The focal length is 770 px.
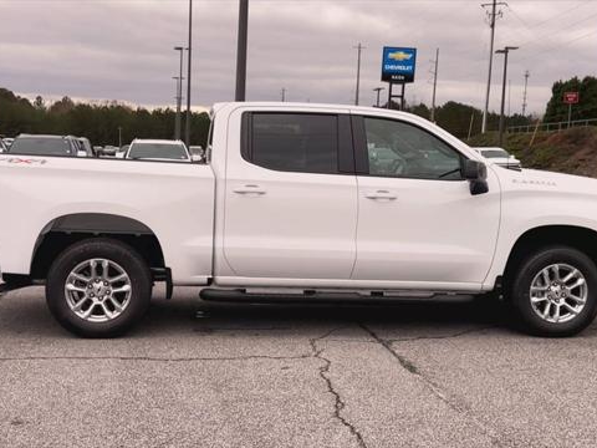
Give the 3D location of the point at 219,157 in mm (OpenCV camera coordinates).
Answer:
(-661, -557, 6477)

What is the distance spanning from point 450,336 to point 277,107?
251cm

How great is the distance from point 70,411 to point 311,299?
2446mm

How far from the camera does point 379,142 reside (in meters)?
6.65

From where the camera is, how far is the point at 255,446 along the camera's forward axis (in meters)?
4.15

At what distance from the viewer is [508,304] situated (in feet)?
22.6

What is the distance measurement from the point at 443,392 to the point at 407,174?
6.93 feet

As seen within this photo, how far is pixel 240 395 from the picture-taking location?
16.4ft

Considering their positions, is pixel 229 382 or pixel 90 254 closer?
pixel 229 382

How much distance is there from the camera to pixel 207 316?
7.38 metres

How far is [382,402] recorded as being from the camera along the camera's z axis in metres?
4.92

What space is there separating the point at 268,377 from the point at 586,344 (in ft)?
9.76

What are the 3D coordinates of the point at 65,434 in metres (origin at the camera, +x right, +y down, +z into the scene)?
(-1.28, 1.16, 4.25)

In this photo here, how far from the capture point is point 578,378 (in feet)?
18.3

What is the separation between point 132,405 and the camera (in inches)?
187

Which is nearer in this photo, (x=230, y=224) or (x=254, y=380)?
(x=254, y=380)

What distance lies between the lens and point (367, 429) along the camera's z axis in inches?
175

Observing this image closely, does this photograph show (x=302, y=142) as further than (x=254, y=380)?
Yes

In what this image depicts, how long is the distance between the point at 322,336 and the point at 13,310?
3.07m

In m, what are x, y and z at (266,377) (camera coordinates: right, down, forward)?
(-0.22, 1.07, 5.40)

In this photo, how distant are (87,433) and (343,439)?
142 centimetres
